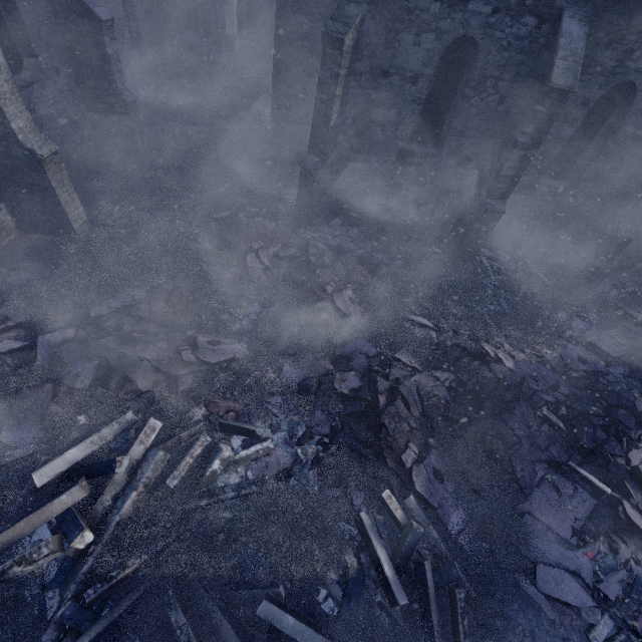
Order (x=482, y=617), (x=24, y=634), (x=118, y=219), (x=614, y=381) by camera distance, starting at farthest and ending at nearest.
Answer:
(x=118, y=219)
(x=614, y=381)
(x=482, y=617)
(x=24, y=634)

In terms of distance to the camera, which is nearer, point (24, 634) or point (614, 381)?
point (24, 634)

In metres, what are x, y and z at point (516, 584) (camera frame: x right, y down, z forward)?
(3.11, 4.19, 5.11)

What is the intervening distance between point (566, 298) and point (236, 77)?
16.9 metres

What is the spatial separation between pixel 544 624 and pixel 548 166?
10846 millimetres

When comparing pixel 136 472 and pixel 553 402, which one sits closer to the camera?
pixel 136 472

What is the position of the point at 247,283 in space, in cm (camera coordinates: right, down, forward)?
(-190, -97, 829)

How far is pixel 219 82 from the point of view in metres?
14.3

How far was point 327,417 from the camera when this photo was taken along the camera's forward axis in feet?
20.3

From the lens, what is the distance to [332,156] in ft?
29.1

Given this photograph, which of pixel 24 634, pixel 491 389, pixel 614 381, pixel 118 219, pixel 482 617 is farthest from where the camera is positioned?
pixel 118 219

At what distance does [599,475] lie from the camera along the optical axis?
243 inches

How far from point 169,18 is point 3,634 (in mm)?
19092

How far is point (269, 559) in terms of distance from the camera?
15.0 feet

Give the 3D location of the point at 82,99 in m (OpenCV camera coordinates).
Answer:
(-7.35, -6.82, 9.90)

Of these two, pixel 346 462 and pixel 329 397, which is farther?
pixel 329 397

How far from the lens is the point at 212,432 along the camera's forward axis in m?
5.79

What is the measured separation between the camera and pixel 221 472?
5289 mm

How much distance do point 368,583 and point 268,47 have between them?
66.6 feet

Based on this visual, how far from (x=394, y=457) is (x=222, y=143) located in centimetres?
1378

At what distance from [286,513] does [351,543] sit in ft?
3.59

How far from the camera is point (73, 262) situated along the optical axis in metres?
7.48

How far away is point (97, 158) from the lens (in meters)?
11.0
